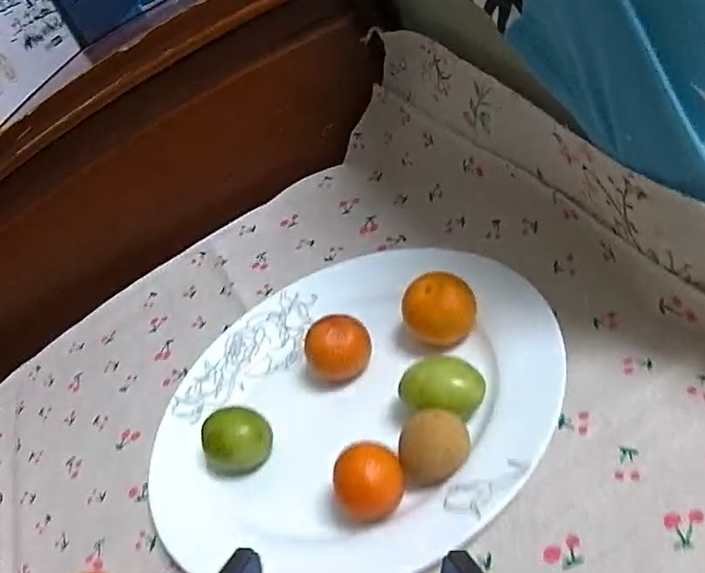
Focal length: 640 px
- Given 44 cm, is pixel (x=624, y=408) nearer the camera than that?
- yes
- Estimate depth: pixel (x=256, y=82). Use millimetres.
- 450 mm
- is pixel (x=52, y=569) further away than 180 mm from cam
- yes
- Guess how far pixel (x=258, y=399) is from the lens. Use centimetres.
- 32.5 cm
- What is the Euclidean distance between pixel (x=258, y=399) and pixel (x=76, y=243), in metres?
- 0.245 m
